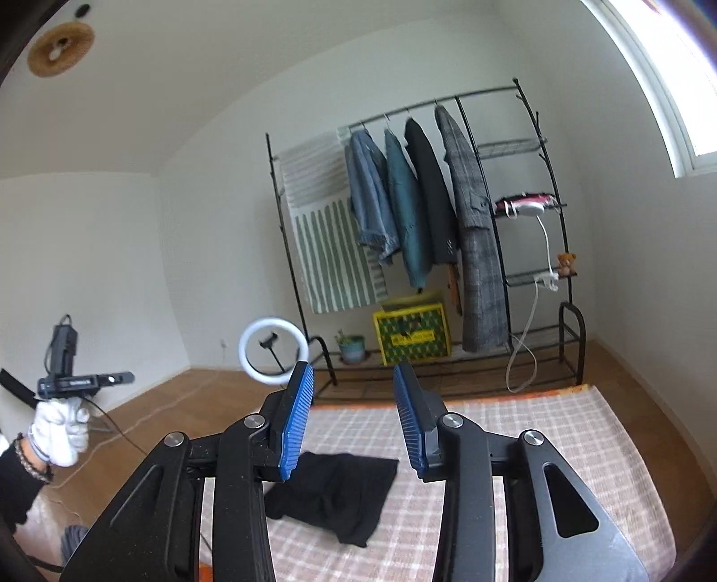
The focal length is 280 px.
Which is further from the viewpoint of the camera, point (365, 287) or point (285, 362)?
point (285, 362)

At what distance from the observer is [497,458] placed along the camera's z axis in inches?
2.47

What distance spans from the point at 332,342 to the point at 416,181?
121.8 centimetres

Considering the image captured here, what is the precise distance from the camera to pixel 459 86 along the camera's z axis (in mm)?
1241

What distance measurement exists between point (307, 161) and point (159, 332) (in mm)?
2481

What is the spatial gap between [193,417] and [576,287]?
2671 millimetres

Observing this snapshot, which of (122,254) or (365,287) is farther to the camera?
(122,254)

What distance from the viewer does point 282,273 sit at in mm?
1982

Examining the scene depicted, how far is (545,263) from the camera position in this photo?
130.2 cm

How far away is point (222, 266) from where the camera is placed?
2.21 meters

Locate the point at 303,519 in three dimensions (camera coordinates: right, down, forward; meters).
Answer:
(-0.103, 0.459, 0.421)

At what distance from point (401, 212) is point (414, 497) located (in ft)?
3.03

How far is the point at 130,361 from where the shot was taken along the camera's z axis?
6.751 ft

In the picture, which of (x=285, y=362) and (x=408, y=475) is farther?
(x=285, y=362)

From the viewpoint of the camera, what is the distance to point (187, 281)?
244.7 cm

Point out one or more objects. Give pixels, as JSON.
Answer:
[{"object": "clothes rack", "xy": [483, 164]}]

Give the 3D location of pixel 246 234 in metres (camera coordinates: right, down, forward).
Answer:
(-0.855, -0.493, 2.035)

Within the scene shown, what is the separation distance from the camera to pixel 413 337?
1.24 metres
